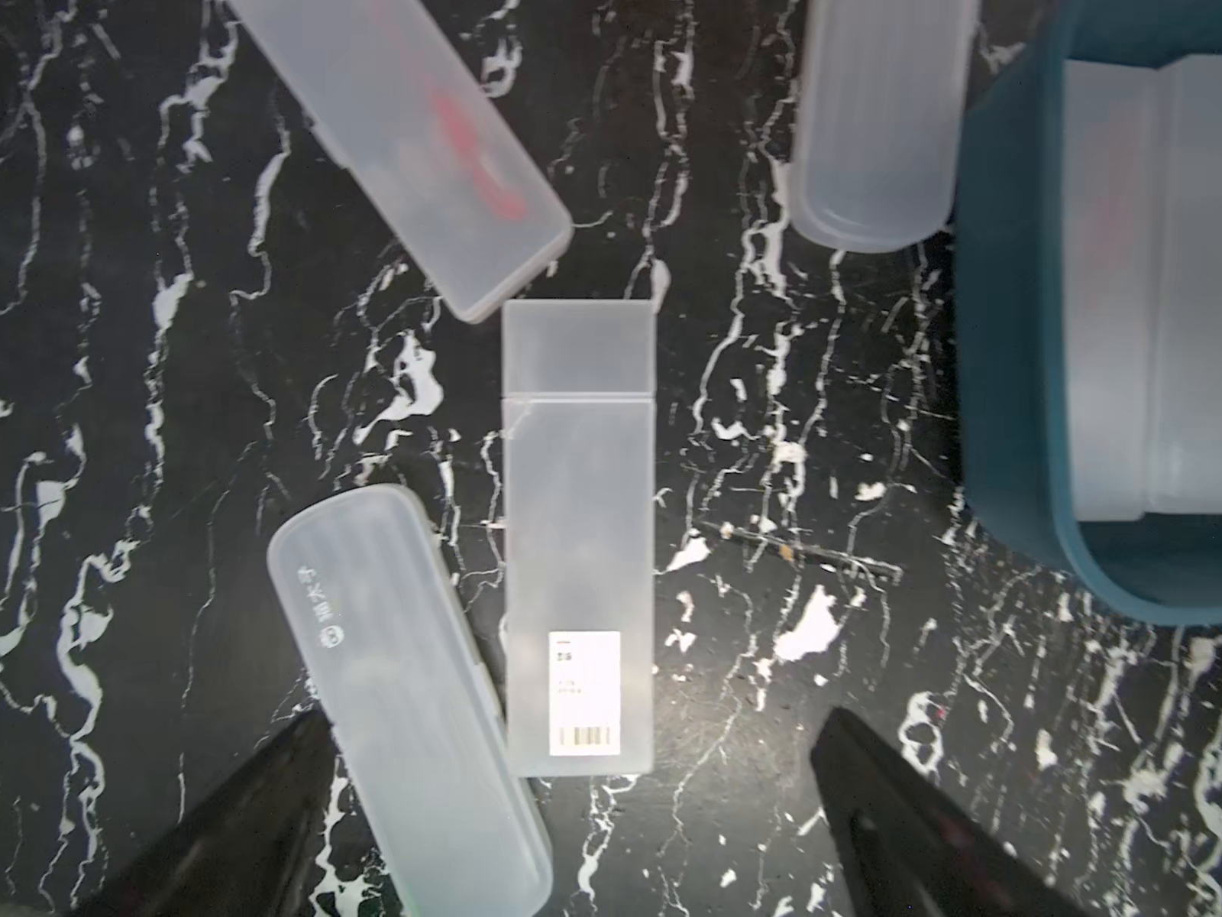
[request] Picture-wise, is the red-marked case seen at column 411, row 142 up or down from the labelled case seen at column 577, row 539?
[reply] up
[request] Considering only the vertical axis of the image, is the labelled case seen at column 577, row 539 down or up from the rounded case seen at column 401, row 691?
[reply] up
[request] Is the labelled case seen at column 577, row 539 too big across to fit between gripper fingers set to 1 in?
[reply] yes
